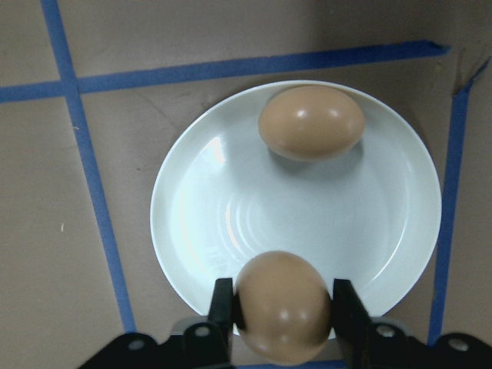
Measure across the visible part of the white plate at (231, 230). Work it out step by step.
Physical size ≈ 17.9 cm
Edges: (151, 196), (441, 199)
Size in pixels = √((441 - 151)² + (199 - 196)²) = 290 px
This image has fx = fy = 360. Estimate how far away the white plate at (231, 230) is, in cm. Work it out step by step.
Depth = focal length × physical size / size in pixels = 360 × 17.9 / 290 = 22.2 cm
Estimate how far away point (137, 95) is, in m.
0.22
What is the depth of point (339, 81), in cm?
21.4
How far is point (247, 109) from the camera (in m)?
0.21
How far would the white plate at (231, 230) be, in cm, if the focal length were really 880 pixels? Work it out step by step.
Depth = focal length × physical size / size in pixels = 880 × 17.9 / 290 = 54.3 cm
